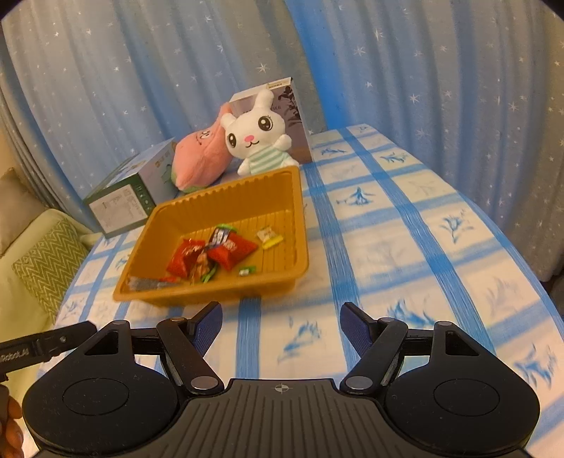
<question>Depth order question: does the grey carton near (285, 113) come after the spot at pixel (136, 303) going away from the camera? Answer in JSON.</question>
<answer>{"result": true}</answer>
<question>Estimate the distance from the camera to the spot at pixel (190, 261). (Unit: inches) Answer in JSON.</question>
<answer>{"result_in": 15}</answer>
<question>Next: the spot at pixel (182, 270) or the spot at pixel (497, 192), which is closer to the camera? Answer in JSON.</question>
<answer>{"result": "spot at pixel (182, 270)"}</answer>
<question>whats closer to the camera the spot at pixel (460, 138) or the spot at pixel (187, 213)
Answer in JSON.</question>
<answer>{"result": "spot at pixel (187, 213)"}</answer>
